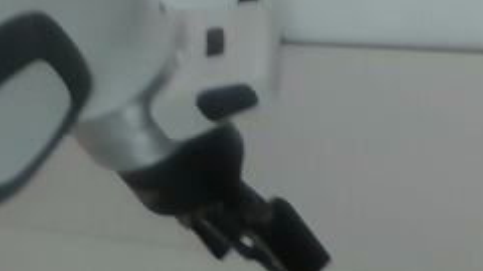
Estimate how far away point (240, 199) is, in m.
0.742
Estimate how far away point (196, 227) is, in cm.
84.1
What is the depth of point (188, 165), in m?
0.707
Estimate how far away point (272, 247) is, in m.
0.724
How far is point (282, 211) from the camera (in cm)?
71.9
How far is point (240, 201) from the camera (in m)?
0.741
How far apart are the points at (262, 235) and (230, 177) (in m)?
0.041
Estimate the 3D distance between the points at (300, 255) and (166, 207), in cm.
9.1
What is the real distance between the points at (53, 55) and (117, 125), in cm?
7.5
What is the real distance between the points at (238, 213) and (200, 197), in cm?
3.1
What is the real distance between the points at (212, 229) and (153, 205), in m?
0.044
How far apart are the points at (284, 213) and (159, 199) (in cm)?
7.4
